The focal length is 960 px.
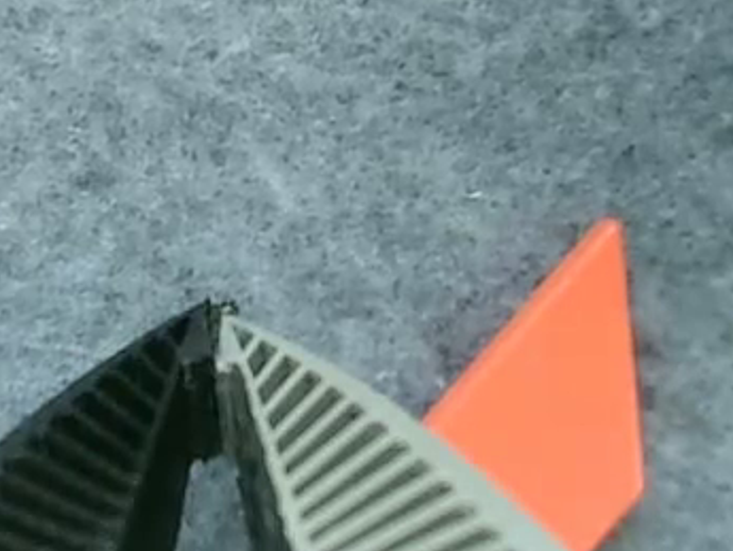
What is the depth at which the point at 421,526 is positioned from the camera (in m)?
0.087

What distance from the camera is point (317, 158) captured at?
132 millimetres

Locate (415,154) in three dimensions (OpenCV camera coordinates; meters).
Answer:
(0.007, -0.017, 0.133)

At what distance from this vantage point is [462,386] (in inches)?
4.97

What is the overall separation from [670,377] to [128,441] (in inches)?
2.90

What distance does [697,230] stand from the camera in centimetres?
13.4

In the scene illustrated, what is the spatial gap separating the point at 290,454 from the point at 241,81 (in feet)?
0.190

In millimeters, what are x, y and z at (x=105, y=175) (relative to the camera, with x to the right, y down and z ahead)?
(-36, -14, 131)

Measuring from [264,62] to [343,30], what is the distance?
0.012 meters

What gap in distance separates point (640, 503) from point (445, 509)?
55mm

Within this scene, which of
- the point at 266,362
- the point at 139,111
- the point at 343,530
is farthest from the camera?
the point at 139,111

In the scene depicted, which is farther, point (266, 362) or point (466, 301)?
point (466, 301)

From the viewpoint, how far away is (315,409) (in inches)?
3.99

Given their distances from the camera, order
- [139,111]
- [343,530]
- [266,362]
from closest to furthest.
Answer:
[343,530] → [266,362] → [139,111]

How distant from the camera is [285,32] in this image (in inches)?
5.18

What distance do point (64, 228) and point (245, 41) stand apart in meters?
0.036

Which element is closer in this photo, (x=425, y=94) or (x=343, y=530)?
(x=343, y=530)

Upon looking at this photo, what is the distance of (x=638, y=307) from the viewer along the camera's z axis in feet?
0.440

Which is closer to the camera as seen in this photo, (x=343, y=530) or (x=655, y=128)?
(x=343, y=530)

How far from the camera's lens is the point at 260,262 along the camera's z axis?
13.2cm

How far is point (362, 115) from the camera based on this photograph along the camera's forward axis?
0.132 m

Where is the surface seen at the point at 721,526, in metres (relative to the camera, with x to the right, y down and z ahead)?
(0.046, 0.032, 0.135)
